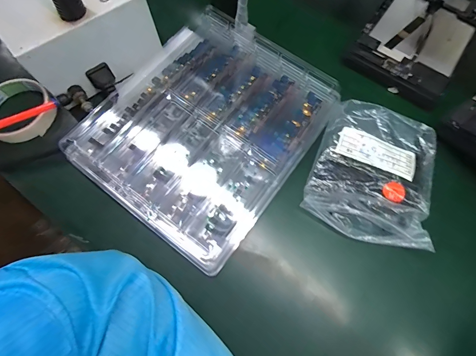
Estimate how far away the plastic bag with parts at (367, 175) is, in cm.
34.8
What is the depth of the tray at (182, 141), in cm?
35.0
